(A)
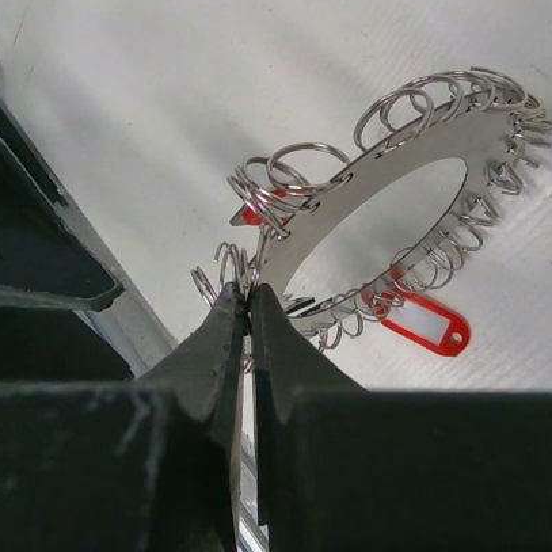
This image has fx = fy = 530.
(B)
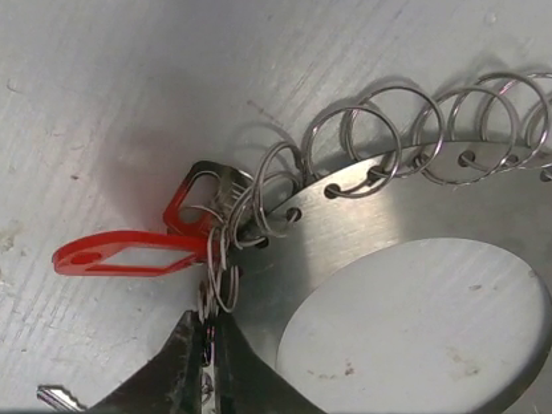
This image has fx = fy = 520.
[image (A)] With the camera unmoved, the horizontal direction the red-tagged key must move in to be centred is left.
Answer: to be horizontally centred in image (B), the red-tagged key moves right.
